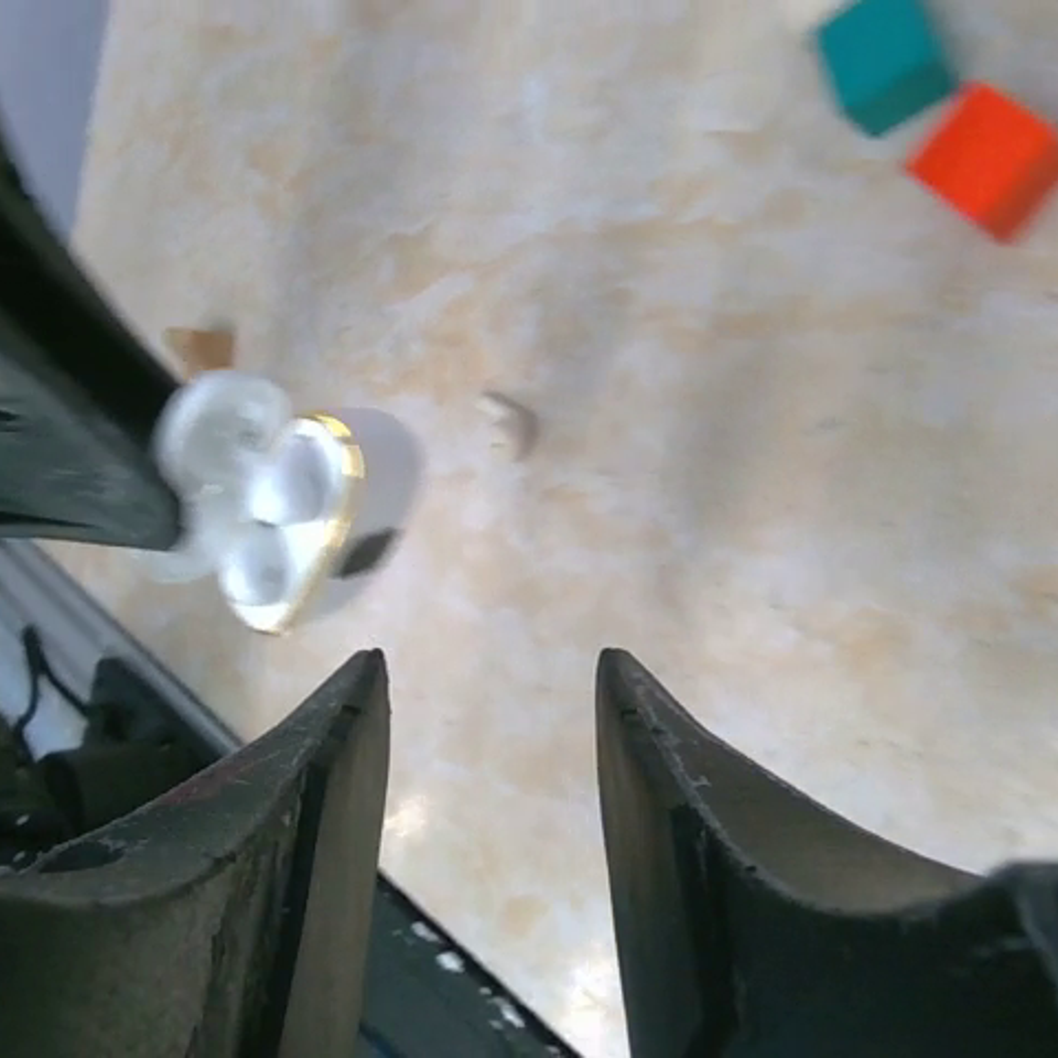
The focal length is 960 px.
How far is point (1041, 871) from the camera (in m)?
0.034
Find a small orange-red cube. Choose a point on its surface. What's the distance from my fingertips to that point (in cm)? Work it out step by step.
Where the fingertips would meet: at (493, 667), depth: about 14.9 cm
Small orange-red cube: at (995, 159), depth: about 21.9 cm
Ahead = object depth - fingertip depth = 21.9 - 14.9 = 7.0 cm
Right of the fingertips: about 11.4 cm
Down from the fingertips: about -10.7 cm
Straight-line distance = sqrt(ahead^2 + right^2 + down^2) = sqrt(7.0^2 + 11.4^2 + (-10.7)^2) = 17.1 cm
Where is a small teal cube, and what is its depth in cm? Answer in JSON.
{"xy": [898, 78], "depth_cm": 23.5}
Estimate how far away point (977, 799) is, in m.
0.245
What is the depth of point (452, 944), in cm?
37.3
